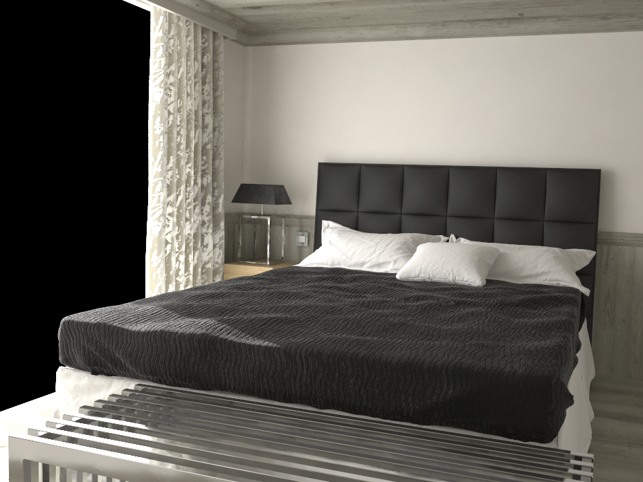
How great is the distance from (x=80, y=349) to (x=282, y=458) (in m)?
1.32

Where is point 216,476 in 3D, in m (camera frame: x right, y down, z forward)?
(-0.30, 0.68, 1.84)

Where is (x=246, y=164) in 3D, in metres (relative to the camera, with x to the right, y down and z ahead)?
(-0.70, -0.72, 5.87)

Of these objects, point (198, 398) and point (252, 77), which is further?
point (252, 77)

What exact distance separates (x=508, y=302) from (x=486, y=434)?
4.17ft

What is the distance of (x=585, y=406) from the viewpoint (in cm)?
317

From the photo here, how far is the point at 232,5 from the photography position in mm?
4811

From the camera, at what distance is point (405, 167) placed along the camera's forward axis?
16.7ft

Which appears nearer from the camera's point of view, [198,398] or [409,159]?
[198,398]

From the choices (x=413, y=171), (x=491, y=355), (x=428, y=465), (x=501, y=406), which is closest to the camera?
(x=428, y=465)

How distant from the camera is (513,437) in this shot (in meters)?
2.09

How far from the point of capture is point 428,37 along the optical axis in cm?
500

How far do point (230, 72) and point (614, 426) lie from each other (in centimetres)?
427

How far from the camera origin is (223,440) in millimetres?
2094

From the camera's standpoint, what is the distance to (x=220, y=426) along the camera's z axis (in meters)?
2.24

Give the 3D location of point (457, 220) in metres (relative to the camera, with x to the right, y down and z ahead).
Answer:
(1.12, -0.17, 4.87)

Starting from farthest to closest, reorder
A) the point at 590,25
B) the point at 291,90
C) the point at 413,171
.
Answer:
1. the point at 291,90
2. the point at 413,171
3. the point at 590,25

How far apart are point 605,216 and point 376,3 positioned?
7.88 feet

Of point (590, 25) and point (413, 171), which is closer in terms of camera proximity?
point (590, 25)

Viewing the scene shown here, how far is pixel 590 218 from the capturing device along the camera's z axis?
174 inches

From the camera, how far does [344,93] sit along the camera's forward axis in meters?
5.38

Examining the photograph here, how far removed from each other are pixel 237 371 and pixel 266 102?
3.67m

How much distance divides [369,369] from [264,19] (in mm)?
3758
